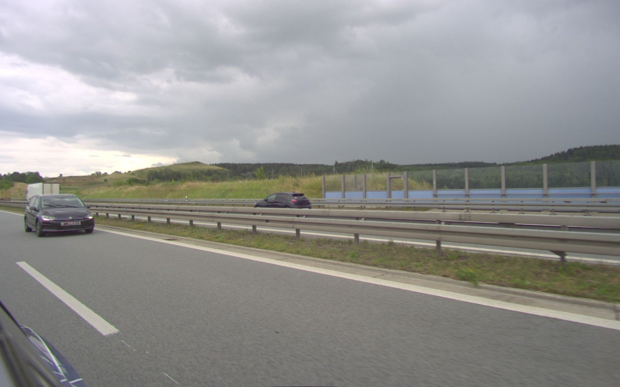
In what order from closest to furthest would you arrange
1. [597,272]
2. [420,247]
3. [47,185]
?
[597,272] → [420,247] → [47,185]

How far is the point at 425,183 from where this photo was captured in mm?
26619

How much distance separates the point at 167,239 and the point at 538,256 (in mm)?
10941

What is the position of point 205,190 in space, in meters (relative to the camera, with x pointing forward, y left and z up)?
(45.55, 14.09, 0.31)

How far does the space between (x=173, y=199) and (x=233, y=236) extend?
4162cm

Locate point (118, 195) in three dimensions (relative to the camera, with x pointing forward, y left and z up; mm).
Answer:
(68670, 39816, -708)

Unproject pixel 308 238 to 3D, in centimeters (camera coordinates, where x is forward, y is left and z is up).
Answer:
(974, -11, -136)

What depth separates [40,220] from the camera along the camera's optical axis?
47.8ft

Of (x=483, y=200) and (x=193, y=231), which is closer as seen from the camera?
(x=193, y=231)

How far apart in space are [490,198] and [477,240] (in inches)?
609

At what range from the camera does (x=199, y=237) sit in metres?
11.2

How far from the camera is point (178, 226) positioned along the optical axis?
47.0 ft

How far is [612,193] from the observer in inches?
609

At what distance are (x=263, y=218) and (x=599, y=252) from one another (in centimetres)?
755

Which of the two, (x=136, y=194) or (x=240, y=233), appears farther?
(x=136, y=194)

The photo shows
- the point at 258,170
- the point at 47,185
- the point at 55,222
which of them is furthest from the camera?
the point at 47,185

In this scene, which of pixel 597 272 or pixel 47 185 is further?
pixel 47 185

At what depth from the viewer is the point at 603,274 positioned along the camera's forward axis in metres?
4.81

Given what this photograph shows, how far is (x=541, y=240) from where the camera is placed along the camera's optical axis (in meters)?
5.22

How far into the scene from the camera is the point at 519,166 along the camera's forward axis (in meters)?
18.0

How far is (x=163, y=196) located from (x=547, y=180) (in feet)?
165

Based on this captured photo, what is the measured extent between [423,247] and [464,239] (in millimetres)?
1814

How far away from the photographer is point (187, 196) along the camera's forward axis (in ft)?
153
